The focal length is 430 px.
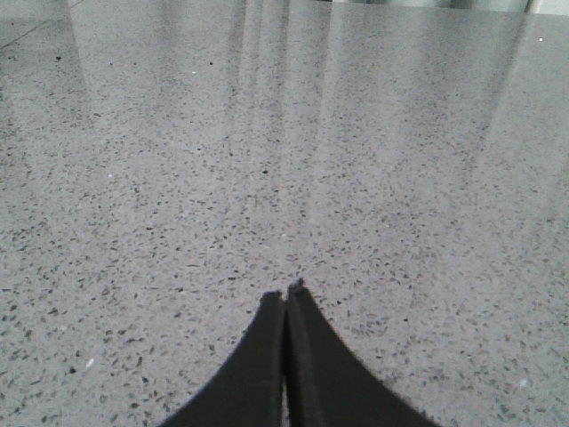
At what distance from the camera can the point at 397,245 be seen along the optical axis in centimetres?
20.2

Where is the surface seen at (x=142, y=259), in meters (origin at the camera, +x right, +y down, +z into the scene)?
(-0.062, 0.023, 0.186)

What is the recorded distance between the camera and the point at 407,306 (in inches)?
6.82

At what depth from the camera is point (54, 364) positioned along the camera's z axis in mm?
146

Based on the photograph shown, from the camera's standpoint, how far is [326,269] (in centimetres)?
18.7

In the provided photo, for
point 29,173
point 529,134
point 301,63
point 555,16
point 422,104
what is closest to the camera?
point 29,173

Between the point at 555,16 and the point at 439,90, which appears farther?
the point at 555,16

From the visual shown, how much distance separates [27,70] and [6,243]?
0.211 m

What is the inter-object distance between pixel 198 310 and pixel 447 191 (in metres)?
0.149

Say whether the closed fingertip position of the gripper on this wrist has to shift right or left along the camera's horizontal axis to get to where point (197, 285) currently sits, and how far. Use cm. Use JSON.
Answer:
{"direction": "left", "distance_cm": 3.7}

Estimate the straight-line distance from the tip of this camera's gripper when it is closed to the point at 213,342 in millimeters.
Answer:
50

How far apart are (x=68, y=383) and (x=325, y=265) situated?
0.104 m

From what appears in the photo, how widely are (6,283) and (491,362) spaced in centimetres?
18.4

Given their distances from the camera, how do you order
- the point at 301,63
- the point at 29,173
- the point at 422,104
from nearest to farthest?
the point at 29,173 → the point at 422,104 → the point at 301,63

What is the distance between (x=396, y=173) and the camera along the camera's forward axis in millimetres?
251

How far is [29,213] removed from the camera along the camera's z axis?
20.5cm

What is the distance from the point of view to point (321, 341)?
0.086 metres

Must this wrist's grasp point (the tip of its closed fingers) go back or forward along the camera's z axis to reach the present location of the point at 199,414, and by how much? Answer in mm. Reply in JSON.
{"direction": "back", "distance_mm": 53}

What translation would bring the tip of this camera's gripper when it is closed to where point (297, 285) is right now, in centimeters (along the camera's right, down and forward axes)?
(0.3, 0.1, 5.8)

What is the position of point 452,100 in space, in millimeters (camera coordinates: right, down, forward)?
(128, -81, 341)

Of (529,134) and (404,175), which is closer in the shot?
(404,175)

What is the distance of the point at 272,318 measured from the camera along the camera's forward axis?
0.314 feet

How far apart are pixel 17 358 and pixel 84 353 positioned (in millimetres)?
22

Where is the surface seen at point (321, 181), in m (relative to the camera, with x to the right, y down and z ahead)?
(0.019, -0.012, 0.240)

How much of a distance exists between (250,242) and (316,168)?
0.241 ft

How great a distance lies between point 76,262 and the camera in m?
0.182

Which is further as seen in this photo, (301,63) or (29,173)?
(301,63)
